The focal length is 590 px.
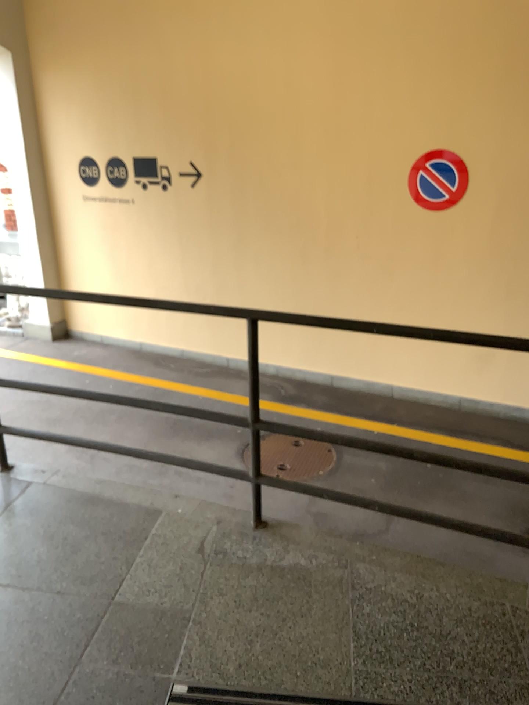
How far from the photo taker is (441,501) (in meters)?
4.11

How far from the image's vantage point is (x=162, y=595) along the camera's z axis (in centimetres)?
209

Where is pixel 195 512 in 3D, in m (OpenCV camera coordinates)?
(-0.29, 0.73, 2.56)

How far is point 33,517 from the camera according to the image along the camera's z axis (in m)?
2.51

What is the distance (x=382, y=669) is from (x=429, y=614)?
29 centimetres

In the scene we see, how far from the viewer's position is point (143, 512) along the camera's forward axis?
2543 millimetres

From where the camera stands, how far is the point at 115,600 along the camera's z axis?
6.79 ft

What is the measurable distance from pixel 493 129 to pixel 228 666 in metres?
4.38

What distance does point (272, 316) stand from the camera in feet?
7.13

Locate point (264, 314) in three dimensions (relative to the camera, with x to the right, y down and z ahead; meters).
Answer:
(0.00, -0.11, 2.14)

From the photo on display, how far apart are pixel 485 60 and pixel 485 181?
0.93 meters

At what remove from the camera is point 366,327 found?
1967 millimetres

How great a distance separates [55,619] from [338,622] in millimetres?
951

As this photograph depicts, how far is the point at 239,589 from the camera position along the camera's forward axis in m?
2.11

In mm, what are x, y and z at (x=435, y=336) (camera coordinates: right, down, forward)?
(555, -28, 1909)

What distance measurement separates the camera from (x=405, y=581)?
212cm

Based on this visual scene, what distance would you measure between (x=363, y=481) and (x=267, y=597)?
2.36 meters

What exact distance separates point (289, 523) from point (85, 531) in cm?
86
